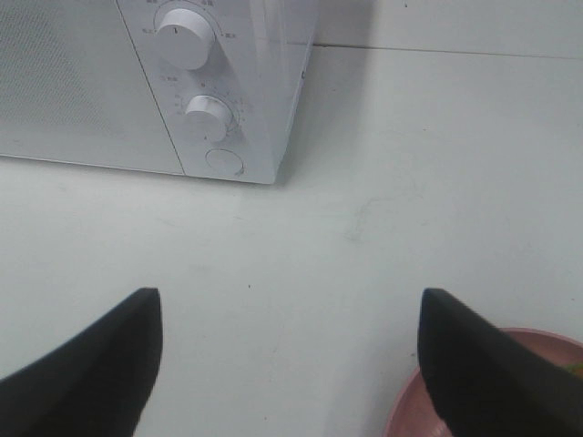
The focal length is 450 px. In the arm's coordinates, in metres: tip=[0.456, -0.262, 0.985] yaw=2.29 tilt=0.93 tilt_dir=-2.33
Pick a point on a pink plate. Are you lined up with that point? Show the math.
Pink plate: pixel (414, 418)
Where the gripper would land if it went straight down: (325, 425)
Gap right in the picture ≈ 0.062 m
Gap up in the picture ≈ 0.003 m
Picture right, in the arm's axes = (cos(yaw), sin(yaw)) = (cos(2.29), sin(2.29)) = (-0.659, 0.752)
Picture up, in the arm's axes = (-sin(yaw), cos(yaw)) = (-0.752, -0.659)
Move = gap right × picture right + gap up × picture up = 0.062 × (-0.659, 0.752) + 0.003 × (-0.752, -0.659) = (-0.043, 0.045) m
Target = tip + move = (0.456, -0.262) + (-0.043, 0.045) = (0.413, -0.217) m
Length of the move = √((-0.043)² + 0.045²) = 0.062 m
Lined up (within 0.02 m)? 0.062 ≥ 0.02, so no
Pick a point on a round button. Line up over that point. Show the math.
Round button: pixel (185, 35)
Where the gripper would land if it went straight down: (325, 425)
Gap right in the picture ≈ -0.075 m
Gap up in the picture ≈ 0.215 m
Picture right, in the arm's axes = (cos(yaw), sin(yaw)) = (cos(2.29), sin(2.29)) = (-0.659, 0.752)
Picture up, in the arm's axes = (-sin(yaw), cos(yaw)) = (-0.752, -0.659)
Move = gap right × picture right + gap up × picture up = -0.075 × (-0.659, 0.752) + 0.215 × (-0.752, -0.659) = (-0.112, -0.198) m
Target = tip + move = (0.456, -0.262) + (-0.112, -0.198) = (0.344, -0.460) m
Length of the move = √((-0.112)² + (-0.198)²) = 0.227 m
Lined up before the move (within 0.02 m)? 0.227 ≥ 0.02, so no
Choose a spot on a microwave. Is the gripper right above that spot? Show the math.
Microwave: pixel (175, 86)
Where the gripper would land if it went straight down: (325, 425)
Gap right in the picture ≈ -0.102 m
Gap up in the picture ≈ 0.231 m
Picture right, in the arm's axes = (cos(yaw), sin(yaw)) = (cos(2.29), sin(2.29)) = (-0.659, 0.752)
Picture up, in the arm's axes = (-sin(yaw), cos(yaw)) = (-0.752, -0.659)
Move = gap right × picture right + gap up × picture up = -0.102 × (-0.659, 0.752) + 0.231 × (-0.752, -0.659) = (-0.106, -0.229) m
Target = tip + move = (0.456, -0.262) + (-0.106, -0.229) = (0.350, -0.491) m
Length of the move = √((-0.106)² + (-0.229)²) = 0.252 m
Lined up (within 0.02 m)? 0.252 ≥ 0.02, so no
